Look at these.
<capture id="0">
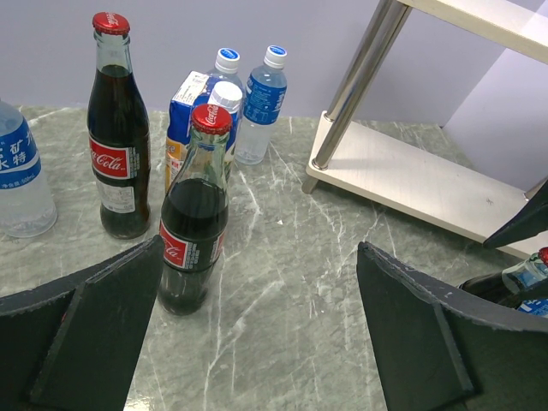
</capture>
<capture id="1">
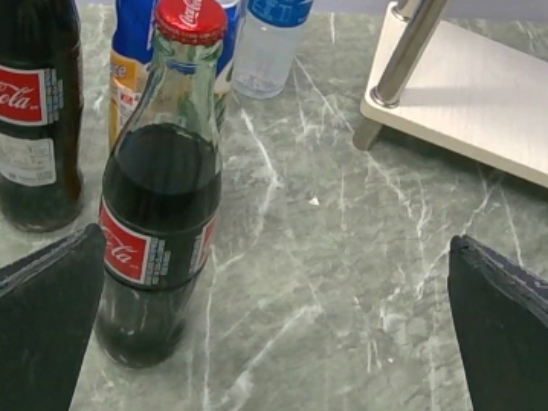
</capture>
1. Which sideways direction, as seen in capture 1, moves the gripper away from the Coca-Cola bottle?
right
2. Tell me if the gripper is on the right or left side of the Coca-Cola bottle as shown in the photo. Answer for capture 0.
right
